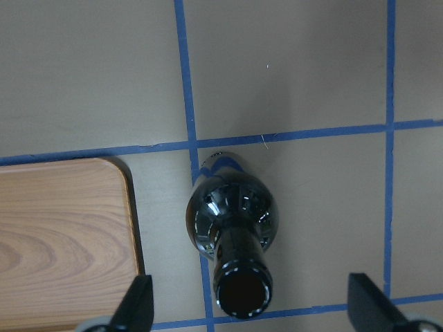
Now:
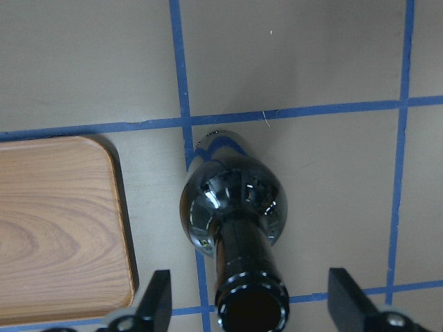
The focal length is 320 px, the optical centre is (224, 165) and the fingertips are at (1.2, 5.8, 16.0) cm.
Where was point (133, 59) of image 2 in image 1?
[146, 90]
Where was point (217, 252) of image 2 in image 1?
[217, 253]
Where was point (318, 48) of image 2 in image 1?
[310, 79]
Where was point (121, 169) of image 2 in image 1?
[134, 188]
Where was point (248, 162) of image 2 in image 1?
[245, 177]
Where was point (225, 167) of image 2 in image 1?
[225, 182]
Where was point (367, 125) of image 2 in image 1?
[357, 147]
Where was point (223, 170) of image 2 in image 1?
[224, 184]
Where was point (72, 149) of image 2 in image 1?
[90, 170]
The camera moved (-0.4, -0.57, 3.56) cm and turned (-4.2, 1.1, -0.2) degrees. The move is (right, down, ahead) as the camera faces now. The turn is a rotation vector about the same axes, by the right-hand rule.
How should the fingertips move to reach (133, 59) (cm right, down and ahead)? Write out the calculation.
In image 1: (146, 90)
Lens distortion: small
Corrected for the turn = (146, 90) rotated by (4.2, -1.1, 0.2) degrees = (138, 64)
Parallax in x = 138 - 133 = 5 px, too small to triangulate
Estimated depth ≈ 32.6 cm
Right of the camera = (x - centre x) × depth / focal length = (133 - 224) × 32.6 / 320 = -9.3 cm
Down from the camera = (y - centre y) × depth / focal length = (59 - 165) × 32.6 / 320 = -10.8 cm
Offset = (right, down, depth) - fingertips = (-9.3, -10.8, 32.6) - (1.2, 5.8, 16.0) = (-10.5, -16.6, 16.6) cm
Between the fingers? no
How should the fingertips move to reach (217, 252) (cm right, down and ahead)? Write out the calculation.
In image 1: (217, 253)
Lens distortion: small
Corrected for the turn = (217, 253) rotated by (4.2, -1.1, 0.2) degrees = (211, 228)
Parallax in y = 228 - 252 = -24 px
Pixels from centre = 228 - 165 = 63 px
Depth = (focal length × move down - pixels from centre × move ahead) / parallax = (320 × (-0.57) - 63 × 3.56) / (-24) = (-182.4 - 224.28) / (-24) = -406.68 / (-24) = 16.9 cm
Right of the camera = (x - centre x) × depth / focal length = (217 - 224) × 16.9 / 320 = -0.4 cm
Down from the camera = (y - centre y) × depth / focal length = (252 - 165) × 16.9 / 320 = 4.6 cm
Offset = (right, down, depth) - fingertips = (-0.4, 4.6, 16.9) - (1.2, 5.8, 16.0) = (-1.6, -1.2, 0.9) cm
Between the fingers? maybe
